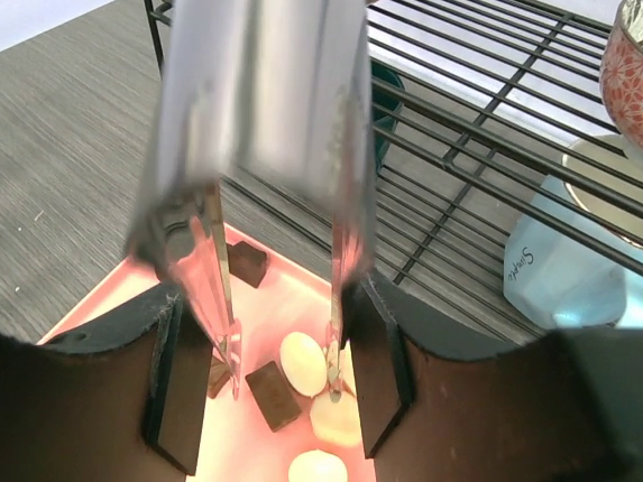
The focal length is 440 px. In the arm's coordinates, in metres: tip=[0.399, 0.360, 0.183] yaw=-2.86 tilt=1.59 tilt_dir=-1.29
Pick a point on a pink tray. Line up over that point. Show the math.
Pink tray: pixel (241, 451)
Where the gripper would land: (278, 403)
Offset right in the image ≈ -0.021 m
Offset up in the image ≈ -0.023 m
Image right, in the arm's axes = (cos(yaw), sin(yaw)) = (cos(-2.86), sin(-2.86)) = (-0.961, -0.278)
Image up, in the arm's axes = (-sin(yaw), cos(yaw)) = (0.278, -0.961)
Move = offset right · image right + offset up · image up = -0.021 · (-0.961, -0.278) + (-0.023) · (0.278, -0.961) = (0.014, 0.028) m
Goal = tip + move = (0.399, 0.360) + (0.014, 0.028) = (0.413, 0.388) m
Distance to move = √(0.014² + 0.028²) = 0.031 m
Lined up already (within 0.02 m)? 0.031 ≥ 0.02, so no
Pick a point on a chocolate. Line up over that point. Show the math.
Chocolate: pixel (269, 387)
Where the gripper would land: (278, 403)
Offset right in the image ≈ -0.005 m
Offset up in the image ≈ 0.010 m
Image right, in the arm's axes = (cos(yaw), sin(yaw)) = (cos(-2.86), sin(-2.86)) = (-0.961, -0.278)
Image up, in the arm's axes = (-sin(yaw), cos(yaw)) = (0.278, -0.961)
Move = offset right · image right + offset up · image up = -0.005 · (-0.961, -0.278) + 0.010 · (0.278, -0.961) = (0.008, -0.008) m
Goal = tip + move = (0.399, 0.360) + (0.008, -0.008) = (0.407, 0.352) m
Distance to move = √(0.008² + (-0.008)²) = 0.011 m
Lined up already (within 0.02 m)? 0.011 < 0.02, so yes
